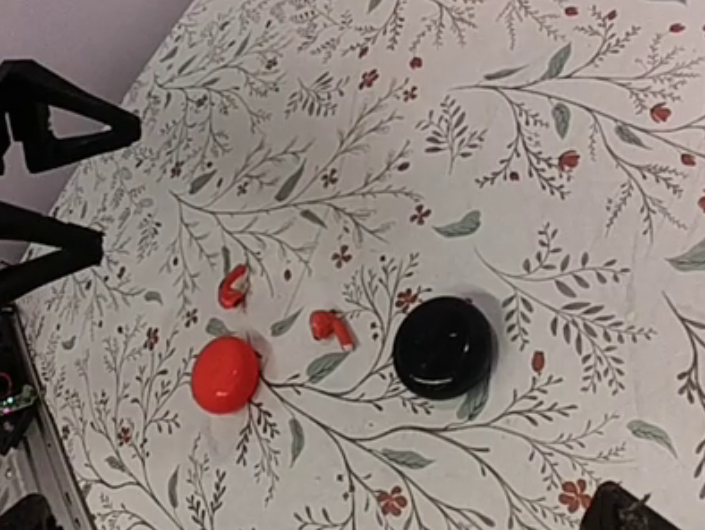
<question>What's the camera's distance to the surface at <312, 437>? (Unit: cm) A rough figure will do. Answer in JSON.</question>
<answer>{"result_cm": 32}</answer>
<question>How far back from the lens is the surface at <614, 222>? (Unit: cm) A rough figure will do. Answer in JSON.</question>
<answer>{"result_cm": 26}</answer>
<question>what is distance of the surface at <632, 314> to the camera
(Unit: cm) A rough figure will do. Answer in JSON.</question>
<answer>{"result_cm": 24}</answer>
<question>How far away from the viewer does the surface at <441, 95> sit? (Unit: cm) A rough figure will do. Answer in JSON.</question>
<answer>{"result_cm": 36}</answer>
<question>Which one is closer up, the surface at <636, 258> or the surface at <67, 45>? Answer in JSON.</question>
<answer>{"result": "surface at <636, 258>"}</answer>
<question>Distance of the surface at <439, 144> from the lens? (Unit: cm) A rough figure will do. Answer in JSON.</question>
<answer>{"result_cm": 35}</answer>
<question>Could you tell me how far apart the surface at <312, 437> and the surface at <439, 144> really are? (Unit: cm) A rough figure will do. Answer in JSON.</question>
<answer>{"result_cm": 18}</answer>
